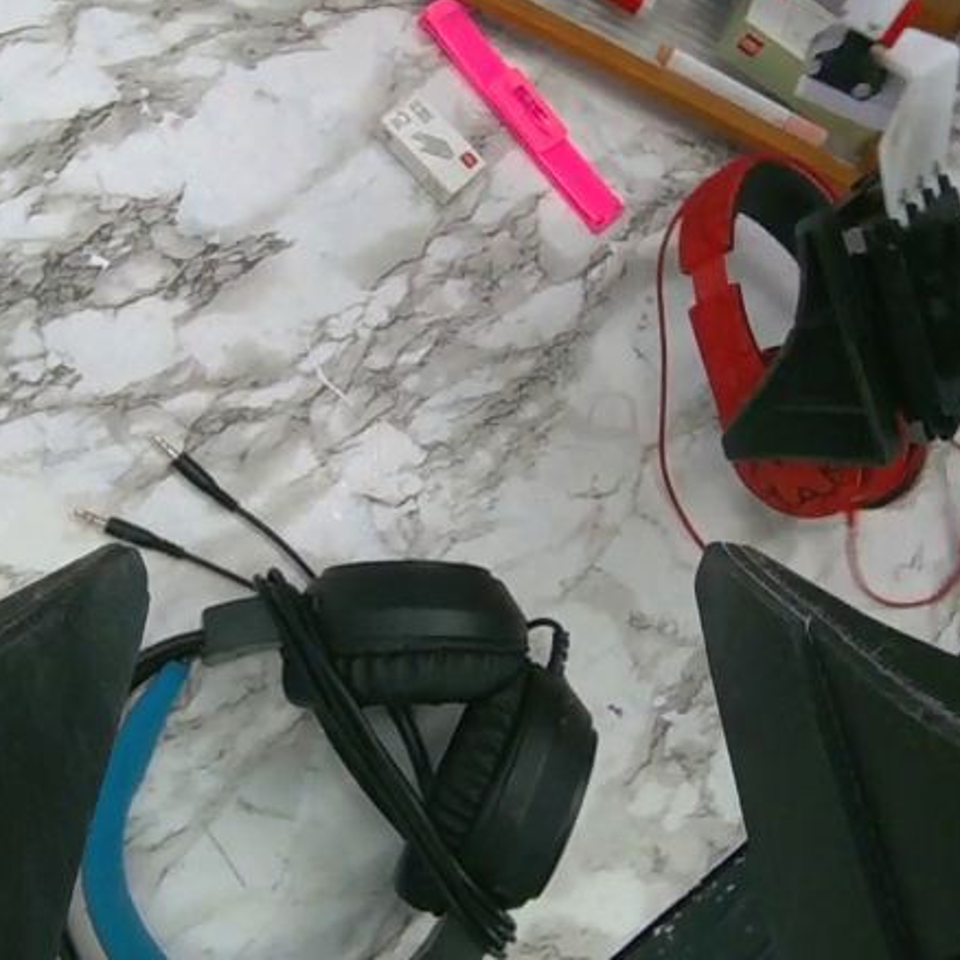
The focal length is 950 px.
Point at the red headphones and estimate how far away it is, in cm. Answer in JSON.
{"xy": [763, 187], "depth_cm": 48.6}
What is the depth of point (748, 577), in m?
0.129
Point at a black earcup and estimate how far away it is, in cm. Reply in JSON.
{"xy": [513, 772], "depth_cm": 34.3}
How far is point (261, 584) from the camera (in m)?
0.370
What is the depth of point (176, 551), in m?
0.414
